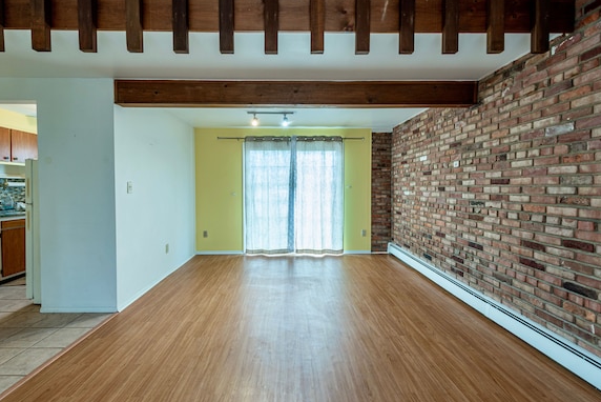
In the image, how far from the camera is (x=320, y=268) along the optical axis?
424 centimetres

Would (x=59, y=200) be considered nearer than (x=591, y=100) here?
No

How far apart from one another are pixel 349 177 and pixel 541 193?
3.14 metres

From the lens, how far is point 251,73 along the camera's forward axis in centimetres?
251

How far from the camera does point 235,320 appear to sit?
2.62m

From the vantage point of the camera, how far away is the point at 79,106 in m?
2.62

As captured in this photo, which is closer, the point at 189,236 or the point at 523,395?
the point at 523,395

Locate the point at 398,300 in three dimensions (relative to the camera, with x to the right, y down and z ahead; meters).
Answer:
(1.09, 1.10, 3.11)

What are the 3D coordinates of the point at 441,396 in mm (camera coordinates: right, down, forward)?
(854, 1178, 1710)

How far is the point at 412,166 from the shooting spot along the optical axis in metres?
4.32

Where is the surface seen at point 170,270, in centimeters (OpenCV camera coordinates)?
(-190, 101, 396)

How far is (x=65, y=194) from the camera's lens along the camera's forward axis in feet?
8.73

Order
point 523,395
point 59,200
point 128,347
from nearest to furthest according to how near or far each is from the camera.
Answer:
point 523,395
point 128,347
point 59,200

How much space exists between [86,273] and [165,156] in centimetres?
173

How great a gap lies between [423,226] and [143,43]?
153 inches

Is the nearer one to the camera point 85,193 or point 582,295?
point 582,295

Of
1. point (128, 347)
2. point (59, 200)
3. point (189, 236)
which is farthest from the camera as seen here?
point (189, 236)

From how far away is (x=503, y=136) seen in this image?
98.2 inches

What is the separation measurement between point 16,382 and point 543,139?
13.3 ft

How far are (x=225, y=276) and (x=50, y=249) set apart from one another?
1.94m

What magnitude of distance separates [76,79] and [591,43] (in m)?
4.12

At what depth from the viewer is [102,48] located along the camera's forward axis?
2.02m

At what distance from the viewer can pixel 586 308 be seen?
5.95 ft
